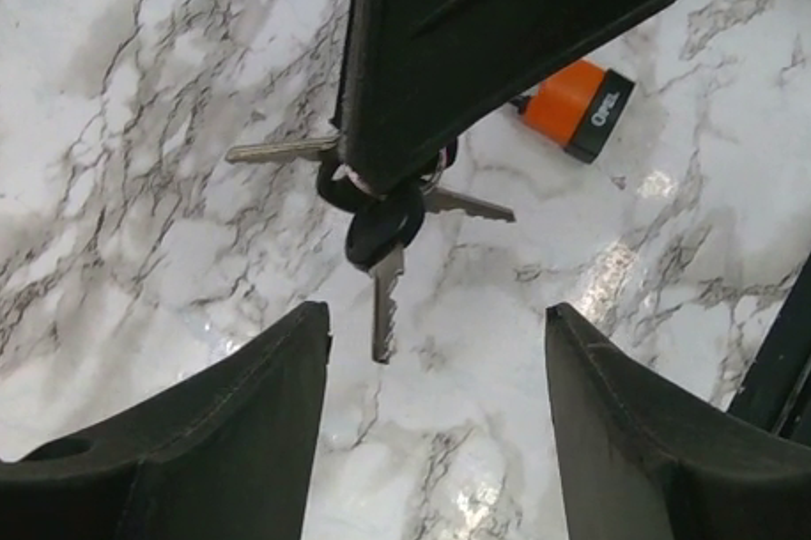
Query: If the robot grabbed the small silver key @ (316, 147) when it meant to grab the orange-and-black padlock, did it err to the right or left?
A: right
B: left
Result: B
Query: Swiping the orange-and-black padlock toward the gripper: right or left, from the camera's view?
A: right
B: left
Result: B
